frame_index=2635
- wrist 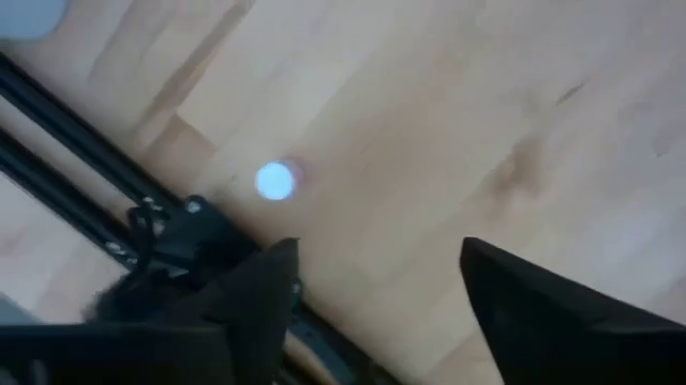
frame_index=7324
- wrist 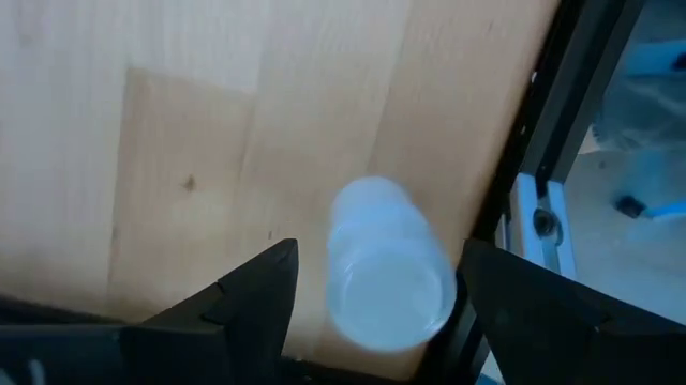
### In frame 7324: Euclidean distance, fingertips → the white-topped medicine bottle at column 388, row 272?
About 2.8 centimeters

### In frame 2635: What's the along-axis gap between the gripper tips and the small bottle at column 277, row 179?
About 13.5 centimeters

